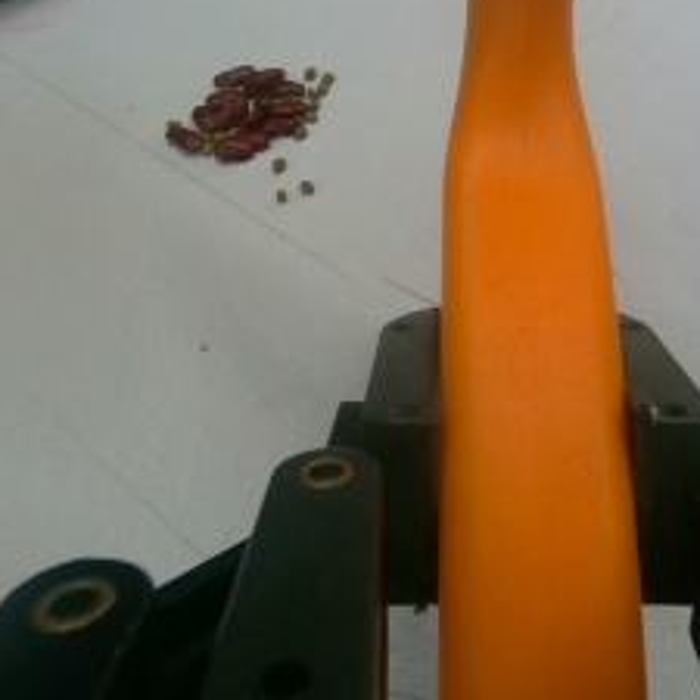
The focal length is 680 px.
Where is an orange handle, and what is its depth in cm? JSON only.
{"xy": [539, 552], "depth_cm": 7.4}
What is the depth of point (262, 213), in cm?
24.4
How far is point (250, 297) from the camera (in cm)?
22.6
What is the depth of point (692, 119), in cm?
25.8
